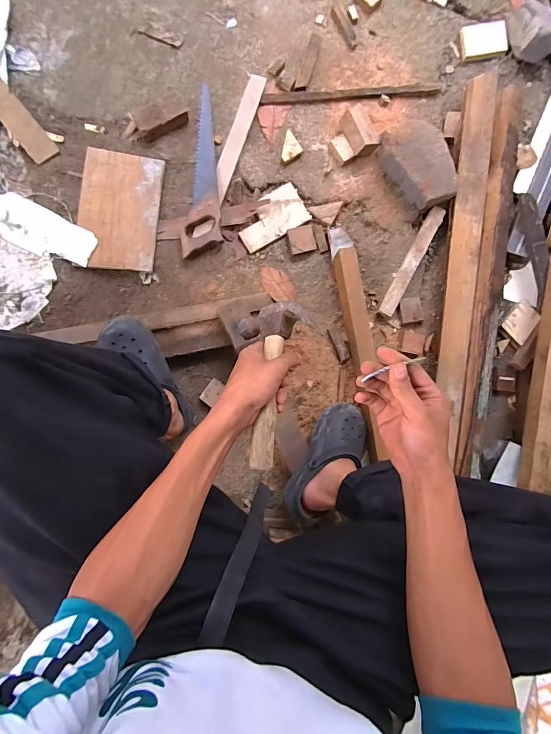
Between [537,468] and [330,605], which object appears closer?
[330,605]

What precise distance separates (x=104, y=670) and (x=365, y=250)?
871mm

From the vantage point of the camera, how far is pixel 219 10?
0.859 metres

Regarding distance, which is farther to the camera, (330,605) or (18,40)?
(18,40)

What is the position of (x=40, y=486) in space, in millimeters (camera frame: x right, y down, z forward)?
(-212, 108, 321)

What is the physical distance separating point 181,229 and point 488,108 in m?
0.814

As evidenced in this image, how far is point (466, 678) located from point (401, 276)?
2.425ft

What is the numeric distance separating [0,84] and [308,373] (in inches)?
36.83

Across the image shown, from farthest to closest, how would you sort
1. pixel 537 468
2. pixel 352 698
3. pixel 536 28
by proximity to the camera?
pixel 536 28
pixel 537 468
pixel 352 698

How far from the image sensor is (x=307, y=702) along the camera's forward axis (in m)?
0.299

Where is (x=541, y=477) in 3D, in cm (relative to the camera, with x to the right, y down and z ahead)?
(58.1, 24.1, 77.5)

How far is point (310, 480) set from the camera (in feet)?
2.306

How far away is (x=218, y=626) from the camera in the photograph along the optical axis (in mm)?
353

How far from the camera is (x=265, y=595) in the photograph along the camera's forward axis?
0.382 meters

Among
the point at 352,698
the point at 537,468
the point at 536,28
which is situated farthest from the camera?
the point at 536,28

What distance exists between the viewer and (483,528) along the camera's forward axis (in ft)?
1.435

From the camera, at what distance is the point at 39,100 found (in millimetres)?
797

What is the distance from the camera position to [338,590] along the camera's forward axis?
1.340ft

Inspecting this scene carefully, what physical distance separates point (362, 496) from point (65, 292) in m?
0.761

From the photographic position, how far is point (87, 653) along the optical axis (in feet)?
0.901

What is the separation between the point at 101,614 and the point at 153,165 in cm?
85.1

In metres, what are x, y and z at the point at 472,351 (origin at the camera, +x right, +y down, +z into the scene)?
(0.458, -0.036, 0.825)

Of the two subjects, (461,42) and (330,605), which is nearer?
(330,605)
